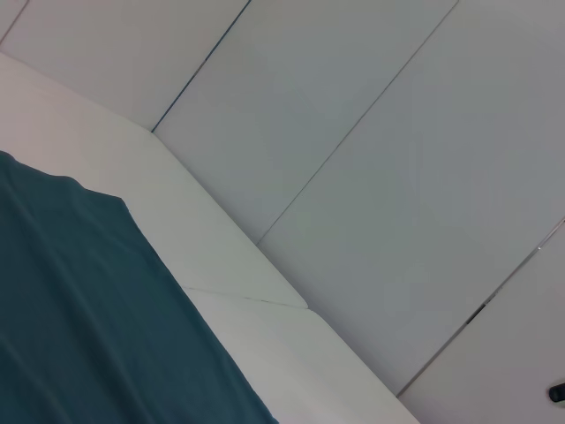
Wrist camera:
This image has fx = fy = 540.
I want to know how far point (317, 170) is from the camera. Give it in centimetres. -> about 103.0 centimetres
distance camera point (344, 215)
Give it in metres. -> about 0.990 metres
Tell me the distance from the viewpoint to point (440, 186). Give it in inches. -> about 36.1 inches
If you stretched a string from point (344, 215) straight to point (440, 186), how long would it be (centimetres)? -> about 17.6 centimetres
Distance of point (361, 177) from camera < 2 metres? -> yes
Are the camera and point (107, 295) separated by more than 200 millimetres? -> yes
